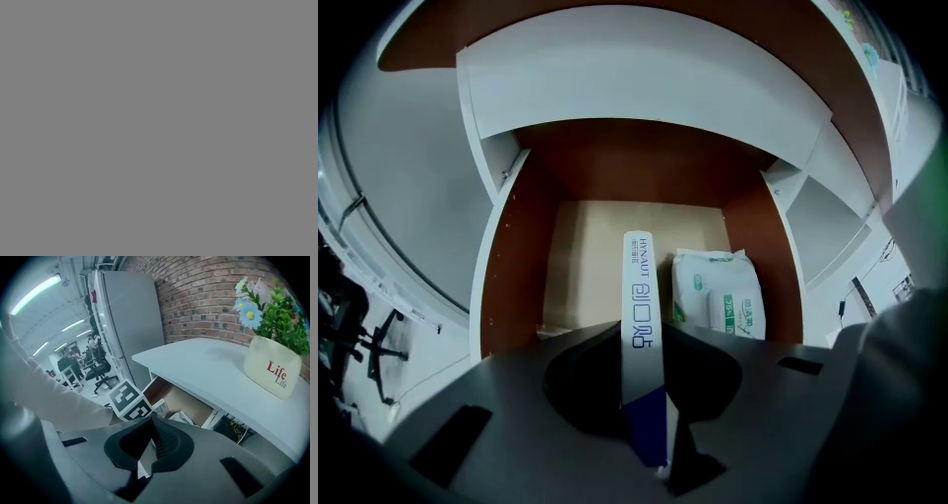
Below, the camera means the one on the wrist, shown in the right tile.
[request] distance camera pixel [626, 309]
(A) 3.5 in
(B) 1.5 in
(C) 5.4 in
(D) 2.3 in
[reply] A
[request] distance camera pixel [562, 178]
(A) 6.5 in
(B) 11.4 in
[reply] A
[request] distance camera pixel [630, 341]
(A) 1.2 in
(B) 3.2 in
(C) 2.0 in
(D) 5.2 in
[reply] B
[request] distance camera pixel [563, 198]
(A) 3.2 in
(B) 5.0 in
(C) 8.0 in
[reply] C
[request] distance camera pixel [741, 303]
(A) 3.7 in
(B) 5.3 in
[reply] B
